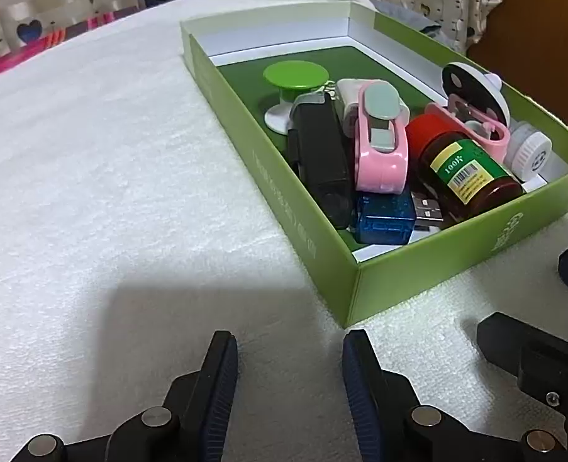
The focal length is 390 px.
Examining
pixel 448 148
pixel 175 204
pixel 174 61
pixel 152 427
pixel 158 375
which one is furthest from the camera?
pixel 174 61

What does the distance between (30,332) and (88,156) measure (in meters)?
0.112

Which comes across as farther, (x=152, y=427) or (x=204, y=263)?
(x=204, y=263)

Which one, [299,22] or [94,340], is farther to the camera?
[299,22]

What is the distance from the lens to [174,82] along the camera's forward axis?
25.5 cm

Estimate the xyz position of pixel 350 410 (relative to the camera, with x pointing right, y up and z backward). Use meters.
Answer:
(0.019, -0.051, -0.101)

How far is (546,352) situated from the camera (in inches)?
3.51

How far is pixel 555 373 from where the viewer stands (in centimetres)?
8.3

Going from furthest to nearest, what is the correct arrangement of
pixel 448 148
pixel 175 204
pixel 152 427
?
pixel 175 204, pixel 448 148, pixel 152 427

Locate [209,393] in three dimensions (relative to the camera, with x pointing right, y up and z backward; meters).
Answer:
(-0.018, -0.039, -0.086)

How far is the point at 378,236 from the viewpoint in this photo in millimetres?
145

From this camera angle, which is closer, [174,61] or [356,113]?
[356,113]

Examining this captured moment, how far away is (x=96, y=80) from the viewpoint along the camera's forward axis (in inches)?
10.62

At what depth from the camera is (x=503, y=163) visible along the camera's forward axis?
169mm

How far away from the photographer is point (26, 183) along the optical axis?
191mm

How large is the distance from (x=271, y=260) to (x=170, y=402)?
0.074 metres

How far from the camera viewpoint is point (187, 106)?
0.230m

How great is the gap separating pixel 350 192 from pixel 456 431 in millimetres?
92

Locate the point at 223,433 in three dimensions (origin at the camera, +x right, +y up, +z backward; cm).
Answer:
(-1.6, -5.2, -8.9)

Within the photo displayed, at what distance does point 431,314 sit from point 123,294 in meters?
0.116

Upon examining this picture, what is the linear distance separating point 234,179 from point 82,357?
10.4 cm

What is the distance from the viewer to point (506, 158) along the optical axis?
166 millimetres
